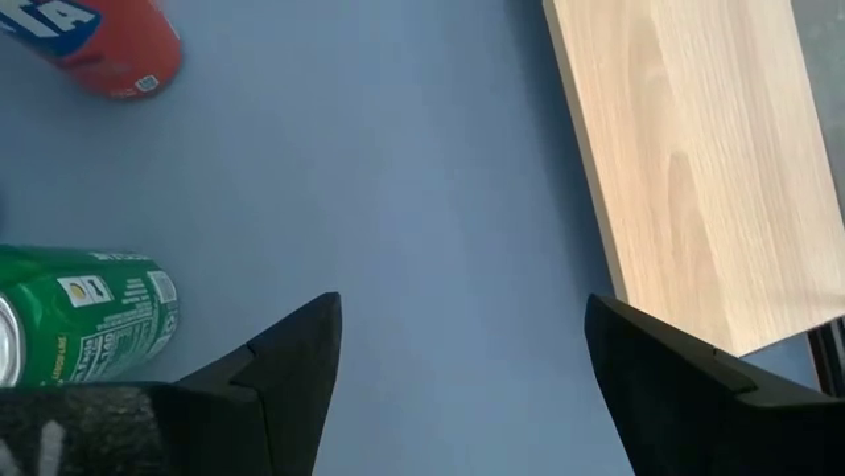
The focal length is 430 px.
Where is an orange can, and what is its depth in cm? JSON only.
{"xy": [98, 48], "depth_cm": 19.1}
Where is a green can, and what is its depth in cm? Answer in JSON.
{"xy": [79, 311], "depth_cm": 14.9}
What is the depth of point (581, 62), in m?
0.271
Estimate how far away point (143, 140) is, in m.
0.245
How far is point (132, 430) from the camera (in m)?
0.037
